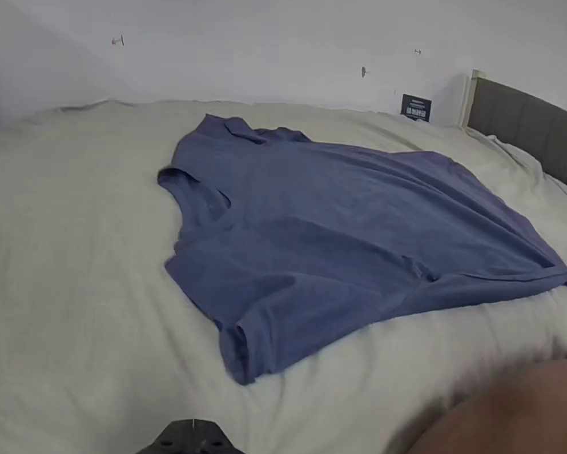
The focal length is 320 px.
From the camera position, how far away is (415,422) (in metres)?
0.20

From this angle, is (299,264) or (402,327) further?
(299,264)

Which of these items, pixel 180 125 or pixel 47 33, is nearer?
pixel 180 125

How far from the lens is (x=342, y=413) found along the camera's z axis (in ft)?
0.64

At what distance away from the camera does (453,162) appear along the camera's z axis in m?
0.73

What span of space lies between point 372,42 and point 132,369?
1.50m

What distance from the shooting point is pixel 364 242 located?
349 millimetres

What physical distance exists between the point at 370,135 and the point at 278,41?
0.62m

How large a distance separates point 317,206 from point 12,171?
0.54 meters

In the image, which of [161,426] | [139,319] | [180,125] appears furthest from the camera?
[180,125]

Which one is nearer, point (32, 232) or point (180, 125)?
point (32, 232)

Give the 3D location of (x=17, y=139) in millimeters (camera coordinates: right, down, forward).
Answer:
(-657, -267, 629)

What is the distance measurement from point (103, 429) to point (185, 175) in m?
0.36

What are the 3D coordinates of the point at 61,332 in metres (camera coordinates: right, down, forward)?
(-0.168, 0.078, 0.197)

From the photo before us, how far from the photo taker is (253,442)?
0.549ft

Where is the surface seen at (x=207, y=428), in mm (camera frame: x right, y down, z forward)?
(-22, 66, 90)

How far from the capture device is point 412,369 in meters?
0.24

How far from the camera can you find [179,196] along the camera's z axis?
0.40m

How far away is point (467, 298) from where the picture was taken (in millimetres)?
314

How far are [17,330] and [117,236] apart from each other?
0.15m

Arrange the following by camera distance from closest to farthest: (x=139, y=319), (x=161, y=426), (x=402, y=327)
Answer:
1. (x=161, y=426)
2. (x=139, y=319)
3. (x=402, y=327)

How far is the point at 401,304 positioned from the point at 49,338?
30.1 cm

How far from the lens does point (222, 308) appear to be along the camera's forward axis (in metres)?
0.24
